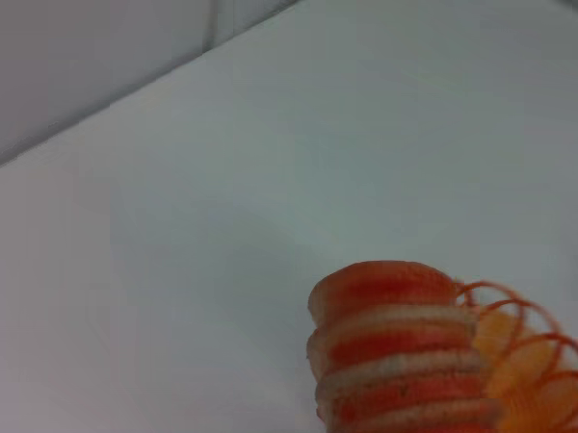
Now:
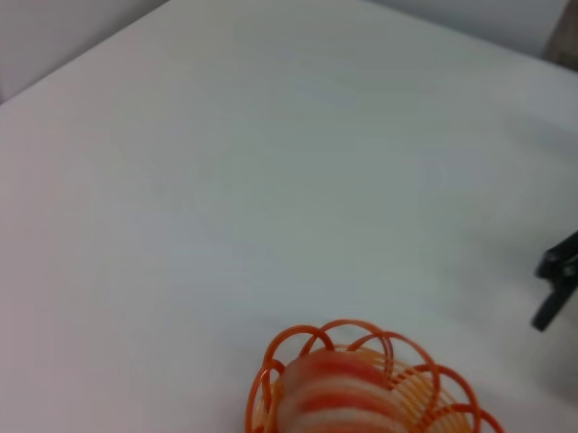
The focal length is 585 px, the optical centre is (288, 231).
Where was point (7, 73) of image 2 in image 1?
[212, 29]
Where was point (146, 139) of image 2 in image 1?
[317, 102]
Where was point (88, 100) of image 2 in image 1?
[270, 60]
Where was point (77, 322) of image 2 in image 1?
[256, 247]
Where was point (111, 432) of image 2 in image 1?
[279, 337]
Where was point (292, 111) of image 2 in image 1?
[448, 93]
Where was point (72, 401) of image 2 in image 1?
[251, 308]
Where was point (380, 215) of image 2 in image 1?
[519, 202]
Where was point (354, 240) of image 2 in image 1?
[492, 220]
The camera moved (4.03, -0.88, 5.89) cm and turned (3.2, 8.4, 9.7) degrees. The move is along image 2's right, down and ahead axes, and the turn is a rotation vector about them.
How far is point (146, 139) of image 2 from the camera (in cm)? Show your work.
Same point in image 1: (317, 102)
Lens distortion: small
With the camera's turn undone = (317, 102) rotated by (-3.2, -8.4, -9.7) degrees = (212, 139)
Parallax in x = 212 − 146 = 66 px
Pixels from centre = 212 − 288 = -76 px
Depth = (focal length × move right − pixels from centre × move ahead) / parallax = (585 × 4.03 − (-76) × 5.89) / 66 = (2357.55 − (-447.64)) / 66 = 2805.19 / 66 = 42.5 cm
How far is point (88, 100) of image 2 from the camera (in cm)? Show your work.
Same point in image 1: (270, 60)
Lens distortion: small
With the camera's turn undone = (270, 60) rotated by (-3.2, -8.4, -9.7) degrees = (158, 105)
Parallax in x = 158 − 88 = 70 px
Pixels from centre = 158 − 288 = -130 px
Depth = (focal length × move right − pixels from centre × move ahead) / parallax = (585 × 4.03 − (-130) × 5.89) / 70 = (2357.55 − (-765.7)) / 70 = 3123.25 / 70 = 44.6 cm
